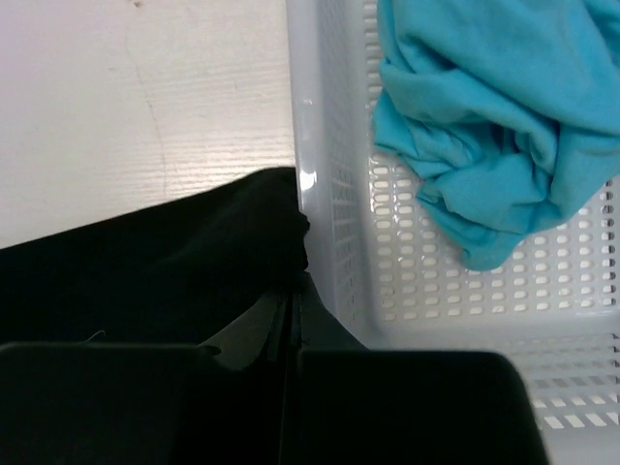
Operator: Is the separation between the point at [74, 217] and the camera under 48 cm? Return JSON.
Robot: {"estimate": true}
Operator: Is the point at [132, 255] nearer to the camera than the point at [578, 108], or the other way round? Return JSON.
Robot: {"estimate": "point at [578, 108]"}
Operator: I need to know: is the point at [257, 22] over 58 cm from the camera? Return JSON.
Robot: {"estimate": false}
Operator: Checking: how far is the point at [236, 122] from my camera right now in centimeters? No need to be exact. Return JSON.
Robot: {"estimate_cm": 27}
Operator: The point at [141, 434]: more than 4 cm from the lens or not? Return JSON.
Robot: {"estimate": false}
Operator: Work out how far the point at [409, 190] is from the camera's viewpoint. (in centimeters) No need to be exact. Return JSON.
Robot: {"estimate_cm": 27}
